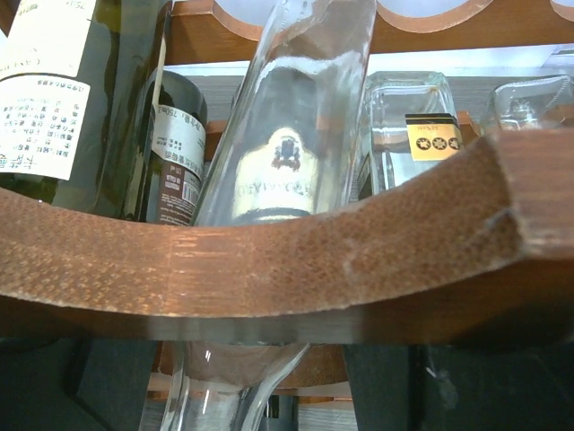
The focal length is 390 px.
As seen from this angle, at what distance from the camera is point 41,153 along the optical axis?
0.462 feet

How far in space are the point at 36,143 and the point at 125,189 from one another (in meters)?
0.040

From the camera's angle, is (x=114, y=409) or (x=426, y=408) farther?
(x=114, y=409)

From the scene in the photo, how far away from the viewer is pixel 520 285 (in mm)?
44

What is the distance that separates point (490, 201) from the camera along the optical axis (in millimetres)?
41

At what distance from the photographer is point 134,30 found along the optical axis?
7.32 inches

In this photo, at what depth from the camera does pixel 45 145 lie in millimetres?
142

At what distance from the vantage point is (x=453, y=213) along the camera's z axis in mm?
45

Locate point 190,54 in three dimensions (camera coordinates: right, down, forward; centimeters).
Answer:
(-6.2, -10.3, 24.4)

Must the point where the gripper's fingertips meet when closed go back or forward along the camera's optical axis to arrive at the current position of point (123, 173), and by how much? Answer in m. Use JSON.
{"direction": "forward", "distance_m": 0.019}

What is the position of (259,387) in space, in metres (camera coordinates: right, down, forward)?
(-0.007, 0.046, 0.102)

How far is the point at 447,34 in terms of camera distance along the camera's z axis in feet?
0.821

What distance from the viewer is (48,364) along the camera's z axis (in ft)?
0.204

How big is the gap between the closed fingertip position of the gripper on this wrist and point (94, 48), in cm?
11.9

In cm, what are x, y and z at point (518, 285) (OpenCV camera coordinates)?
(2.5, 0.8, 4.4)

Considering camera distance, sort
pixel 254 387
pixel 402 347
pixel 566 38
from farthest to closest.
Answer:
pixel 566 38
pixel 254 387
pixel 402 347

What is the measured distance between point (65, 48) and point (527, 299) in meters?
0.187

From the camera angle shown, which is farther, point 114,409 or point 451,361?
point 114,409

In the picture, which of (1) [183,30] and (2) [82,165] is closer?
(2) [82,165]

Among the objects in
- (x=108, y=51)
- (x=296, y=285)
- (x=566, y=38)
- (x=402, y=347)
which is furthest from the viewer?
(x=566, y=38)

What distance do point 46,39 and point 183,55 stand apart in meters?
0.096

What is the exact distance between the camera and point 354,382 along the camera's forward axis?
11.8 cm

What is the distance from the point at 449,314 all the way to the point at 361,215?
0.056 feet

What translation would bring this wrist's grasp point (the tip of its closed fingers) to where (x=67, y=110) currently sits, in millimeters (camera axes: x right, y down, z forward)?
(-74, -63, 2)

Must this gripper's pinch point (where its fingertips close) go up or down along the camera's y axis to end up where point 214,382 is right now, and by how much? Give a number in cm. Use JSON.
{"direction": "down", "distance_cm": 2.4}

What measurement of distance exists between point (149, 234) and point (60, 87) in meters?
0.130

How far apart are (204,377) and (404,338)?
6.1cm
